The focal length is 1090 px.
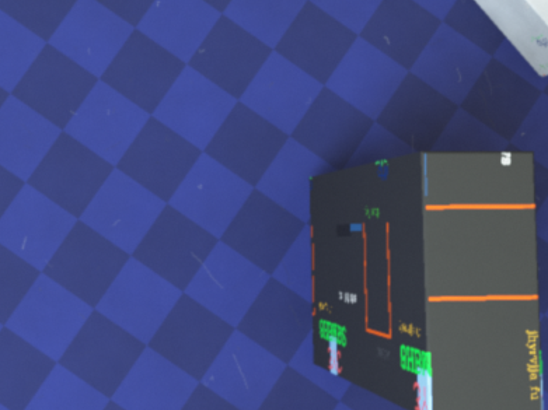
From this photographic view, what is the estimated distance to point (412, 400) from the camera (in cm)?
37.3

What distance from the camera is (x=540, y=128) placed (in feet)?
1.762

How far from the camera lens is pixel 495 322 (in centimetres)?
36.3

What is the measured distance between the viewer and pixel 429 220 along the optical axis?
360mm

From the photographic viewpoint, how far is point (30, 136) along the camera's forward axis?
0.489m

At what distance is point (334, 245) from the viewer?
1.543 feet

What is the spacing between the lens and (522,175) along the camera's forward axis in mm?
366

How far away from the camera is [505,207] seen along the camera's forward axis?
365 millimetres

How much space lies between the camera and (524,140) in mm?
535
